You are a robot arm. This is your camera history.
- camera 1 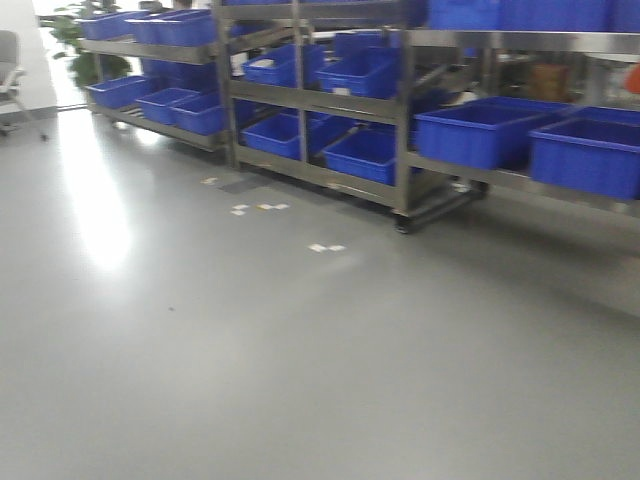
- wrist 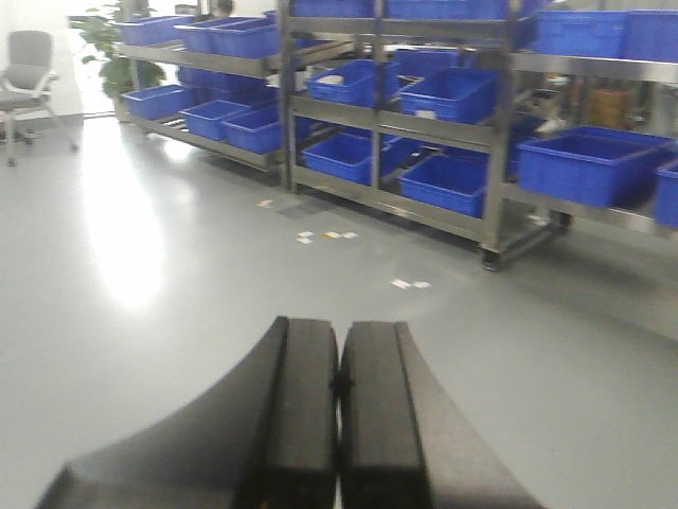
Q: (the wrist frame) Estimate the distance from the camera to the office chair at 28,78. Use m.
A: 3.84
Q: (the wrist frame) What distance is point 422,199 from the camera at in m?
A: 2.44
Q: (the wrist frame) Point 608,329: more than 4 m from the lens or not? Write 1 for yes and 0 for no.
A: 0
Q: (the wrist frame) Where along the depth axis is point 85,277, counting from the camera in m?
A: 2.13
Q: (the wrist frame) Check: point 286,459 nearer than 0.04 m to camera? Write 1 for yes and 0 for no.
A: 0
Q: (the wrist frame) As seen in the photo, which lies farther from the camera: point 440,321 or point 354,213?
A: point 354,213
